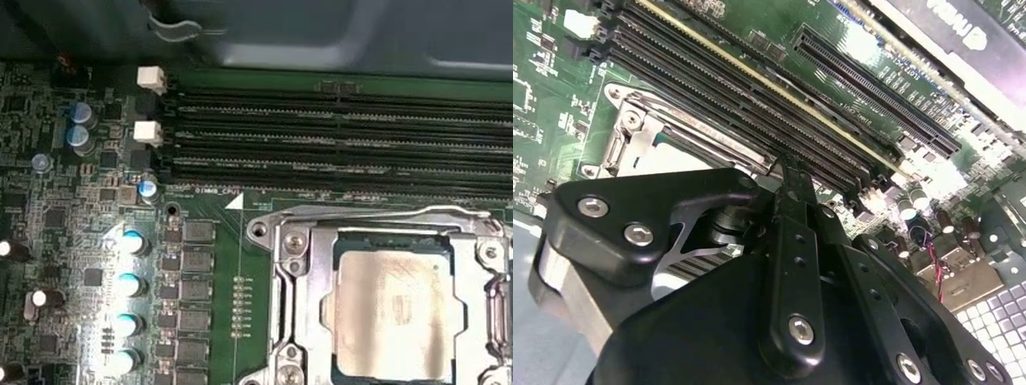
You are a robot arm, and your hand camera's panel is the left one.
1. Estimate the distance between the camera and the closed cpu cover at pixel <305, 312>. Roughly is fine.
Depth: 7 in.
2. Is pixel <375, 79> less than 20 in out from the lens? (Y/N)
Y.
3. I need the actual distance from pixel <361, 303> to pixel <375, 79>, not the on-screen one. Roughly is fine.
I get 3 in.
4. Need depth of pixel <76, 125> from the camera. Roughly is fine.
The camera is 7 in from pixel <76, 125>.
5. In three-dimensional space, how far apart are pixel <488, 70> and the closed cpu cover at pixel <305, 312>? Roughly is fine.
They're about 4 in apart.
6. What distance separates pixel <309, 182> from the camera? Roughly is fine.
It's roughly 7 in from the lens.
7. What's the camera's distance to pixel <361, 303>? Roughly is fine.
About 7 in from the camera.
